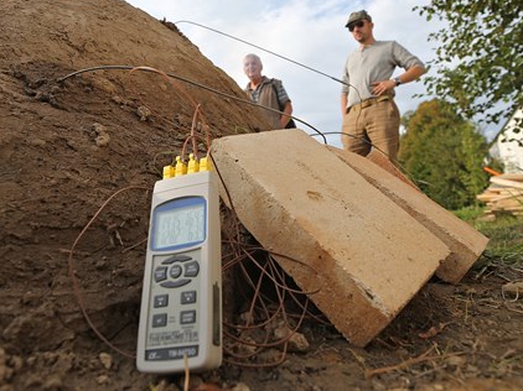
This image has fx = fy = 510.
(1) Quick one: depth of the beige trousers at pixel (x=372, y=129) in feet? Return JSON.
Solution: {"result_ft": 13}
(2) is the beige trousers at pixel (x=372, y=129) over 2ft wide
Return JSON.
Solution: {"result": false}
